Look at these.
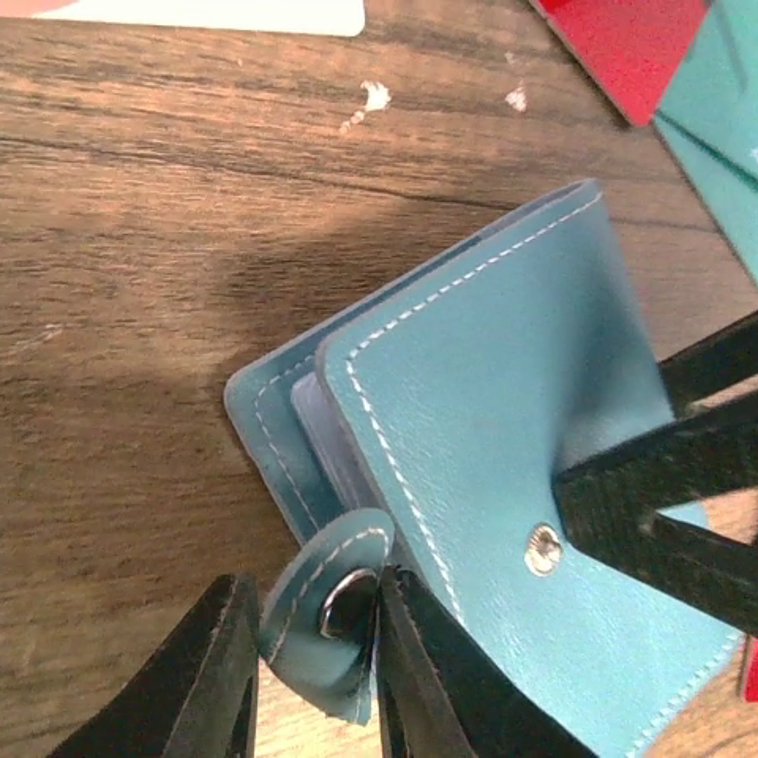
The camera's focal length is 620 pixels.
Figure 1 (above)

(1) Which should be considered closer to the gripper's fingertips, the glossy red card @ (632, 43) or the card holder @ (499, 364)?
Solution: The card holder.
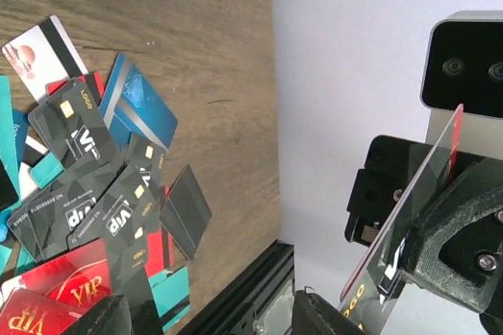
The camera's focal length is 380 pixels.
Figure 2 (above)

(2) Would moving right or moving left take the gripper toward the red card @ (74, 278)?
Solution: Left.
